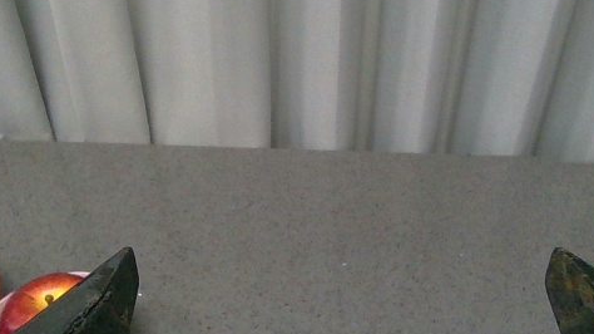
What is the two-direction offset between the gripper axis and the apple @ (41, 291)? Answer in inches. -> left 8.0; down 8.7
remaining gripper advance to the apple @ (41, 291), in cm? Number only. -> 20.1
